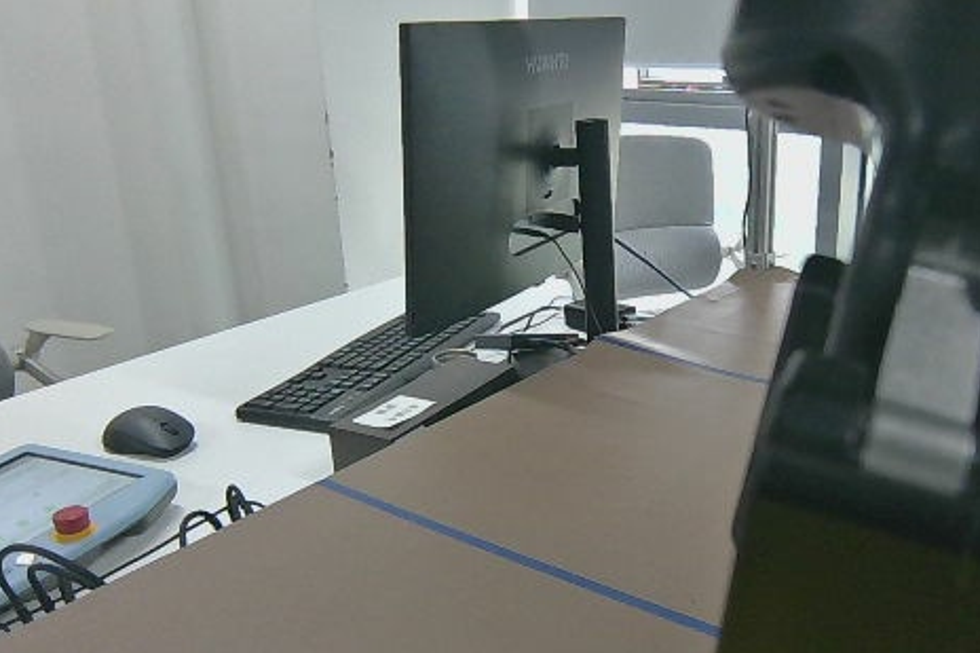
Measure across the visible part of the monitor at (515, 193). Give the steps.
True span ≈ 31.3 cm
Edge pixels: (511, 22), (518, 290)
Span in pixels = √((518 − 511)² + (290 − 22)²) = 268 px
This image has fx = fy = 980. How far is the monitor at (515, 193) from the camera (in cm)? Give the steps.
Distance from the camera = focal length × true span / span in pixels = 980 × 31.3 / 268 = 114.5 cm
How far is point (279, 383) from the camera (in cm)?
129.0
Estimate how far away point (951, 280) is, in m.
0.116
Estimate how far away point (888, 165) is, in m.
0.121
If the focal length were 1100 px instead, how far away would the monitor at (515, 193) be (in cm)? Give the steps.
Distance from the camera = focal length × true span / span in pixels = 1100 × 31.3 / 268 = 128.5 cm
